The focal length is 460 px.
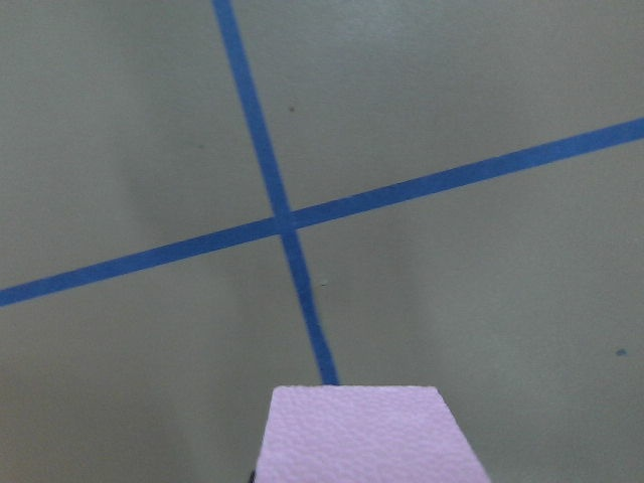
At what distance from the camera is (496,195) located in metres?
0.243

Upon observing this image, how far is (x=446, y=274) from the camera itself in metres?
0.251

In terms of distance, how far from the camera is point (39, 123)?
0.264 m

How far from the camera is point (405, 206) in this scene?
0.816 feet

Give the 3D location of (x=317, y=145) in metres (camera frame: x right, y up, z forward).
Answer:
(-0.003, 0.051, 0.250)

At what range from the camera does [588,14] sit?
229mm

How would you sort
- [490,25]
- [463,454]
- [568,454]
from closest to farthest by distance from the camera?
1. [463,454]
2. [490,25]
3. [568,454]

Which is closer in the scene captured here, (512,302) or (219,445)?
(512,302)

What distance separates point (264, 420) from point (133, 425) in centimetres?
8.1

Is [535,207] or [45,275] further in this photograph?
[45,275]

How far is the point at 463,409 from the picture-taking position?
10.15 inches

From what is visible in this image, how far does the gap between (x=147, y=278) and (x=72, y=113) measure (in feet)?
0.335

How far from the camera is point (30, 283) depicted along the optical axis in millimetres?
277

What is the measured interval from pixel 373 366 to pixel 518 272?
9.4cm

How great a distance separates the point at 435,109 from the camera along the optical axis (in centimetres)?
24.1

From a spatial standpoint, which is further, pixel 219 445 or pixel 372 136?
pixel 219 445

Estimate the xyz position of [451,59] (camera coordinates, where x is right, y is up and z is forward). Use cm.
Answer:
(6.6, 9.2, 23.8)

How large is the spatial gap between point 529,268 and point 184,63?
8.48 inches

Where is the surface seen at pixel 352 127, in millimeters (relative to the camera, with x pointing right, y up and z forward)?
(16, 60, 247)

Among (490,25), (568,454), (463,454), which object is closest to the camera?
(463,454)

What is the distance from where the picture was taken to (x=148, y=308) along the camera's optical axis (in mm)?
270

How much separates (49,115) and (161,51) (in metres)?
0.075

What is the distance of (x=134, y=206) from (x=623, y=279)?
0.880ft
